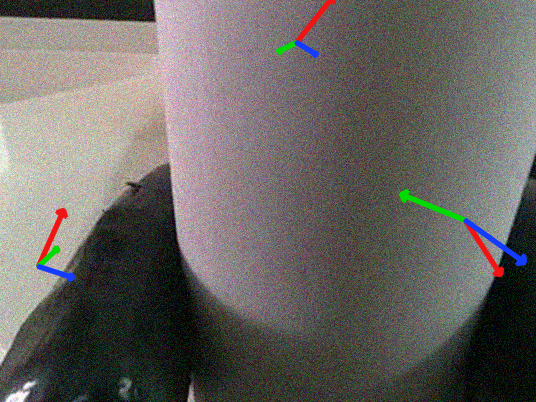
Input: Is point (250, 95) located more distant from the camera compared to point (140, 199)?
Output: No.
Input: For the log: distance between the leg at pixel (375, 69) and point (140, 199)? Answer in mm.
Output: 35
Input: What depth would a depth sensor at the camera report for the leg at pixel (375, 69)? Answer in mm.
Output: 50
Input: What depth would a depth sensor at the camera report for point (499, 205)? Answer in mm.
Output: 60
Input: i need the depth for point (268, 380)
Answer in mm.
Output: 70
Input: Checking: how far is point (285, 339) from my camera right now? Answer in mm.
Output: 65
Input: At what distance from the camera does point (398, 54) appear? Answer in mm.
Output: 50
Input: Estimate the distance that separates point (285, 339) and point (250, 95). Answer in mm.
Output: 25
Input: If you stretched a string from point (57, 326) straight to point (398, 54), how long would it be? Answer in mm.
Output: 39
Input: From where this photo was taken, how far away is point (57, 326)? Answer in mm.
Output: 62
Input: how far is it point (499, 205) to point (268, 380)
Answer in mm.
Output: 29
